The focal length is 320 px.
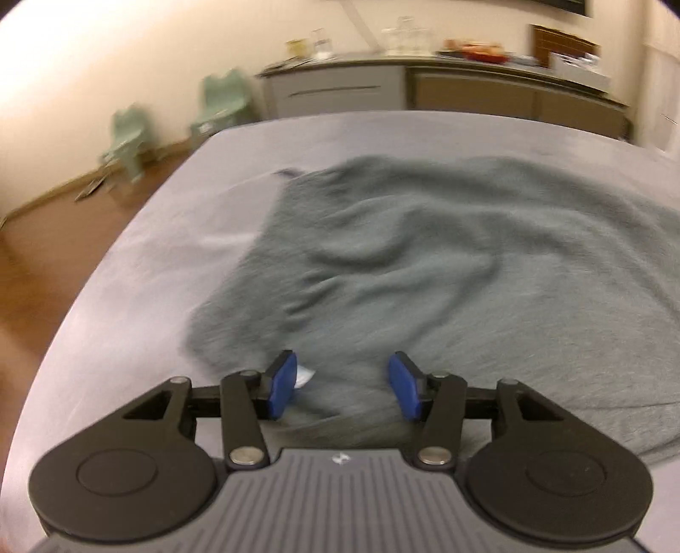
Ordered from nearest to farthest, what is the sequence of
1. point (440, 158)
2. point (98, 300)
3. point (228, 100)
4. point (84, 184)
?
point (98, 300) < point (440, 158) < point (228, 100) < point (84, 184)

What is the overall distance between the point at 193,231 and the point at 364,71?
1177mm

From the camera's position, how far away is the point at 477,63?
3.190 feet

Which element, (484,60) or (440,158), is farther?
(484,60)

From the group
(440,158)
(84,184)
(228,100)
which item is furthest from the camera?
(84,184)

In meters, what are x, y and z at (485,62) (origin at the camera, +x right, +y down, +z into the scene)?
(0.618, -0.990, 1.023)

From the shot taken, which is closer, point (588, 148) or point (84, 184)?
point (588, 148)

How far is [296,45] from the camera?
1.214 metres

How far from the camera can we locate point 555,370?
5.89 inches

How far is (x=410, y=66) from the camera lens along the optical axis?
3.410ft

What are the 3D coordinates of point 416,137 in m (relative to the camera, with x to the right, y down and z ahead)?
(0.099, -0.206, 0.390)

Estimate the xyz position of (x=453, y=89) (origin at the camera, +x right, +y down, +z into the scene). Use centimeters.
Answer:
(44.8, -81.3, 105.8)

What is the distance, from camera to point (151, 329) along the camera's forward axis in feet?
0.700

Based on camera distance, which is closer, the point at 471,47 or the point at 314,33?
the point at 471,47

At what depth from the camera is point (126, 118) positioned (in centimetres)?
152.1

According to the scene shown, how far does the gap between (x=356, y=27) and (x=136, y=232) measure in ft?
5.022

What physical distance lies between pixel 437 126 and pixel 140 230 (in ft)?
1.408

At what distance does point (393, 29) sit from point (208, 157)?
120.3cm

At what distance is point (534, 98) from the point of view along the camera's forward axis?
3.233 feet

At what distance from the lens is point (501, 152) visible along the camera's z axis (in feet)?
1.159

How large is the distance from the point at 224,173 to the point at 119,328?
9.58 inches

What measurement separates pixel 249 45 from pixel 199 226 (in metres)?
1.645

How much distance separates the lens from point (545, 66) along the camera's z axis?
1058mm
